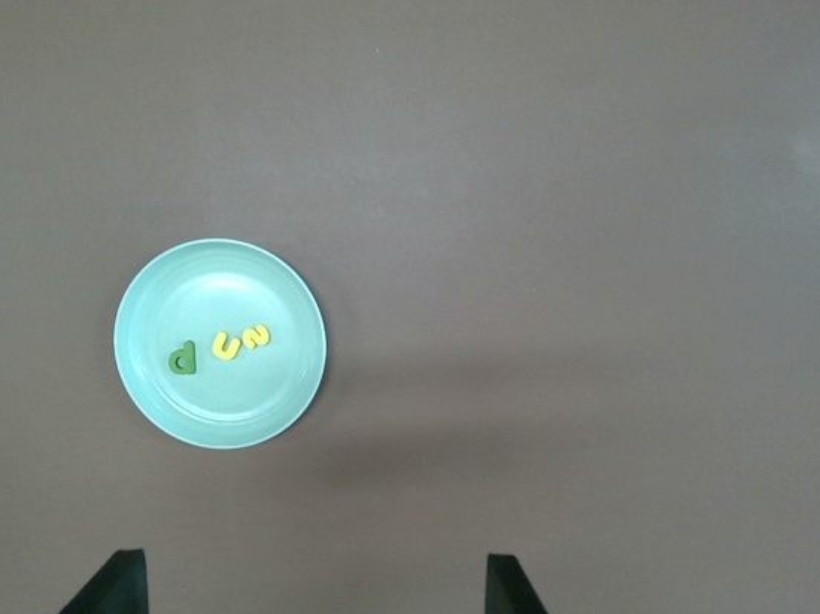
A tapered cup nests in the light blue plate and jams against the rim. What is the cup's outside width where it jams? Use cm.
18.8 cm
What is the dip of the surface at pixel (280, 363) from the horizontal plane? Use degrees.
2°
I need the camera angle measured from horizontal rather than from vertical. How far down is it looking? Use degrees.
84°
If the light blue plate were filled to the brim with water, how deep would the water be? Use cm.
1.7 cm
